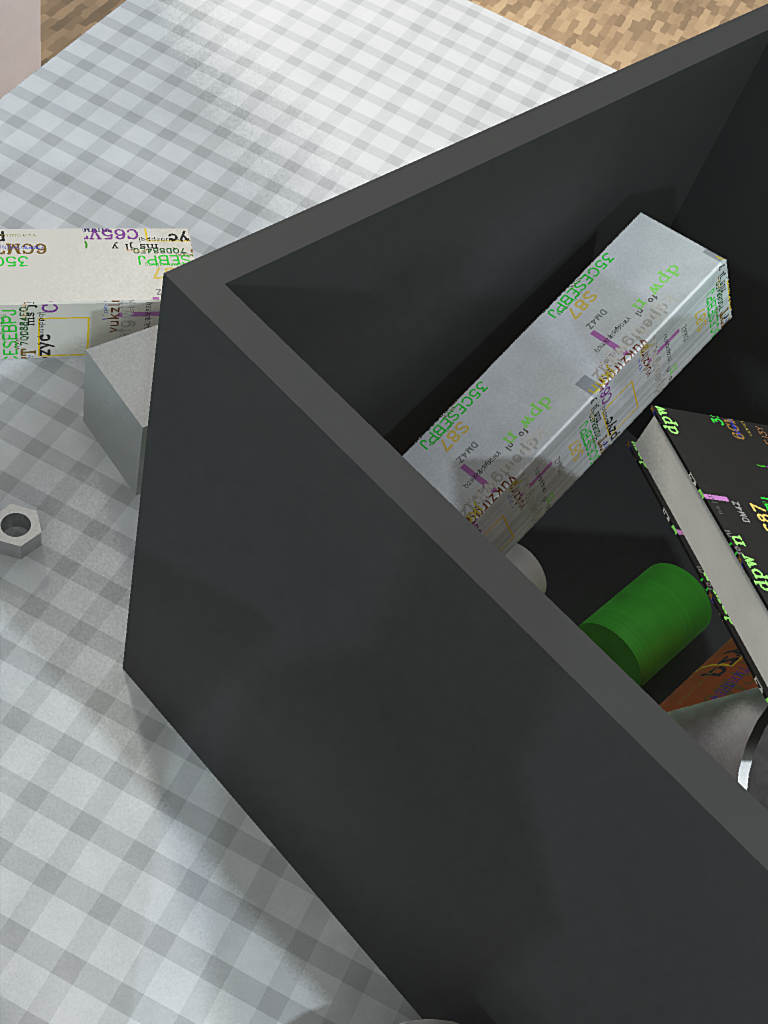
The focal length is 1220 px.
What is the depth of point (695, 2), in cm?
216.7
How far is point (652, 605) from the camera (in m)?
0.524
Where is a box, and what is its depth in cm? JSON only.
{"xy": [575, 379], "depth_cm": 44.8}
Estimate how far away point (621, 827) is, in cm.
29.1
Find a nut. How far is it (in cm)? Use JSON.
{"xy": [23, 521], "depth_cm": 52.0}
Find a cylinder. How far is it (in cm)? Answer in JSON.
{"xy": [650, 620], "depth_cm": 51.9}
